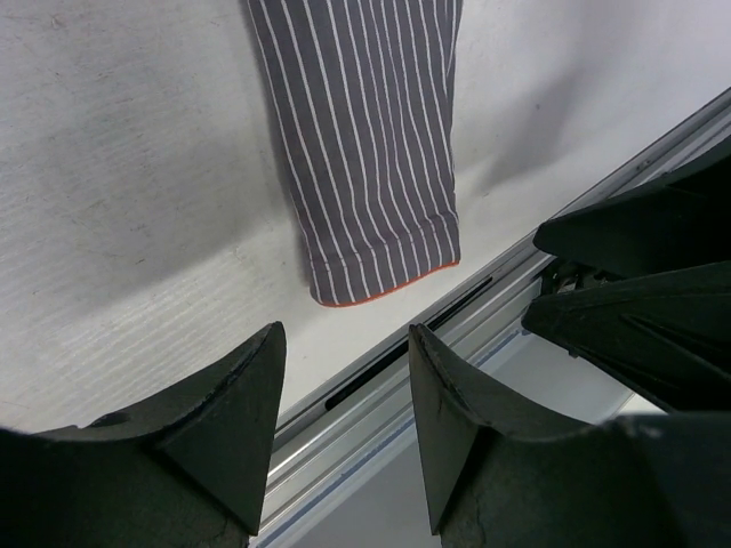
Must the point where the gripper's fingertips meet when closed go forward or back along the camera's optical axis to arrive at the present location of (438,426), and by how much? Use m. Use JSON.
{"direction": "back", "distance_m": 0.058}

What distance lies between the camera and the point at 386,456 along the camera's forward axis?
13.50 inches

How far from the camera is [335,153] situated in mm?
173

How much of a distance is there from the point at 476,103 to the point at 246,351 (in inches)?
7.06

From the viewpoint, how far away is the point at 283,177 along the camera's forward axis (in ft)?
0.589

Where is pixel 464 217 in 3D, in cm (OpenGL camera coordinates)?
(6.0, 3.6, -26.5)

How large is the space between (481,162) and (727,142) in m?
0.112

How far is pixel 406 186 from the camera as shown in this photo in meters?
0.198

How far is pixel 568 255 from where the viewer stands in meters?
0.235

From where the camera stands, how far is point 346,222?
0.187 m

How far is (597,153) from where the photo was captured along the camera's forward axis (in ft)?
1.084

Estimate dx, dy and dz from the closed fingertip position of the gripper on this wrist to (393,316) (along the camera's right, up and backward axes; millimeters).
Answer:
(23, -5, -118)

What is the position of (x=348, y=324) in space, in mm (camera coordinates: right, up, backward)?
(-8, -25, -245)

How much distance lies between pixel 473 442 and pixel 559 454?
21 millimetres

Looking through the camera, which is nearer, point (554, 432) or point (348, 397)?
point (554, 432)

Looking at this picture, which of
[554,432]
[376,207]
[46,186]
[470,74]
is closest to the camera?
[554,432]

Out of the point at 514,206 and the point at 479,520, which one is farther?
the point at 514,206

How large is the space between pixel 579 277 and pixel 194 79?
33.9 centimetres

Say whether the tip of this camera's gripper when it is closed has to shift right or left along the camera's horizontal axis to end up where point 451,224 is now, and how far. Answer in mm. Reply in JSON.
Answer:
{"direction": "right", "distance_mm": 47}

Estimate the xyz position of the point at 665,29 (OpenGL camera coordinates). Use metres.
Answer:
(0.209, 0.173, -0.308)

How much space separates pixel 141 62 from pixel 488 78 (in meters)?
0.162

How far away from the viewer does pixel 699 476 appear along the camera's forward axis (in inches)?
1.19

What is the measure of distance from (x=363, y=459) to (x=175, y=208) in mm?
240

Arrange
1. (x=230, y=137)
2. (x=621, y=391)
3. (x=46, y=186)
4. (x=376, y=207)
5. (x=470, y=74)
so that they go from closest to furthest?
1. (x=46, y=186)
2. (x=230, y=137)
3. (x=376, y=207)
4. (x=470, y=74)
5. (x=621, y=391)

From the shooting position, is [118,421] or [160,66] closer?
[118,421]

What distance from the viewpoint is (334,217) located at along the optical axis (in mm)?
184

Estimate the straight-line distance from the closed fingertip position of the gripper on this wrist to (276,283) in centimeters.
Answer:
6.4
